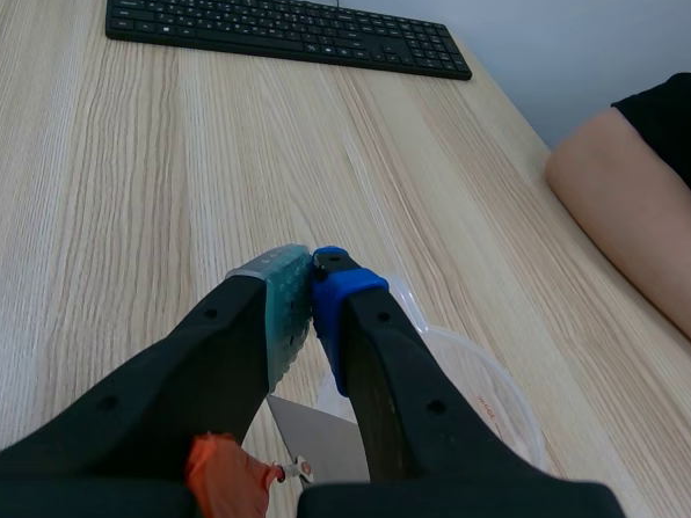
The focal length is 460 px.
Input: How far does the keyboard at (278, 27) lie from the point of view of this shot? Give it in mm. Digits only.
Output: 500
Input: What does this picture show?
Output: A black gripper with teal and blue fingertips is over a light wood-grain table holding a black keyboard and a clear plastic item, with a person's arm at the right.
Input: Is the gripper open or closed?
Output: Closed, or very nearly so
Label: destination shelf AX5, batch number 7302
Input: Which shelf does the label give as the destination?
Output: The label gives shelf AX5 as the destination.
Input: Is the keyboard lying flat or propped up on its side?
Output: The keyboard is lying flat.
